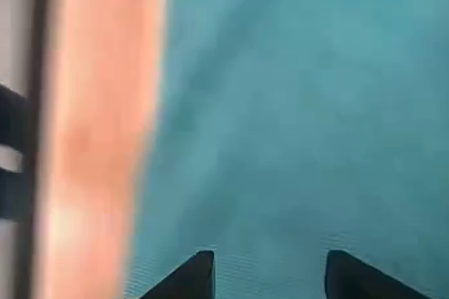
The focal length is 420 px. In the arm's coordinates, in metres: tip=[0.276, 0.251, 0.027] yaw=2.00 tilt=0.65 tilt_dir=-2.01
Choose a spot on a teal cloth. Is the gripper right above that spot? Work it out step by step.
Teal cloth: pixel (405, 103)
Where the gripper would land: (307, 265)
Gap right in the picture ≈ 0.032 m
Gap up in the picture ≈ 0.049 m
Picture right, in the arm's axes = (cos(yaw), sin(yaw)) = (cos(2.00), sin(2.00)) = (-0.416, 0.909)
Picture up, in the arm's axes = (-sin(yaw), cos(yaw)) = (-0.909, -0.416)
Move = gap right · picture right + gap up · picture up = 0.032 · (-0.416, 0.909) + 0.049 · (-0.909, -0.416) = (-0.058, 0.009) m
Goal = tip + move = (0.276, 0.251) + (-0.058, 0.009) = (0.218, 0.260) m
Length of the move = √((-0.058)² + 0.009²) = 0.059 m
Lined up (within 0.02 m)? 0.059 ≥ 0.02, so no
